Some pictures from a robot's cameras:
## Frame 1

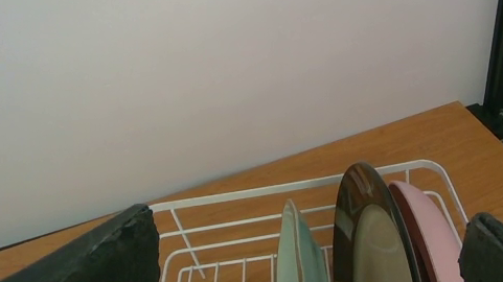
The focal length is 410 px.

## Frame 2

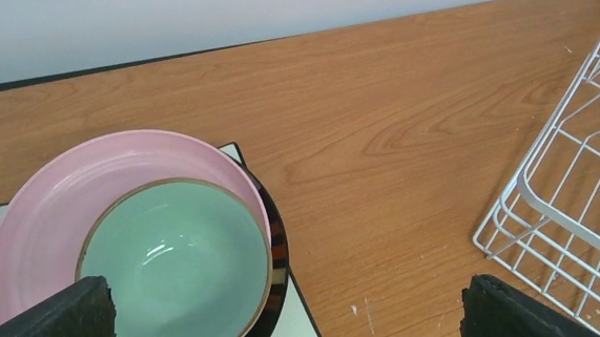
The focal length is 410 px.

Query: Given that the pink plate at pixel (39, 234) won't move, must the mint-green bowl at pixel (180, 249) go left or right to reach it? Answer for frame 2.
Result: left
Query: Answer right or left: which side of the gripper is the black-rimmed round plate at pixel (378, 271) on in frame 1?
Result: right
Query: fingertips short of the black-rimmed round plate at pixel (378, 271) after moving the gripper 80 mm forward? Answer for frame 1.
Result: Yes
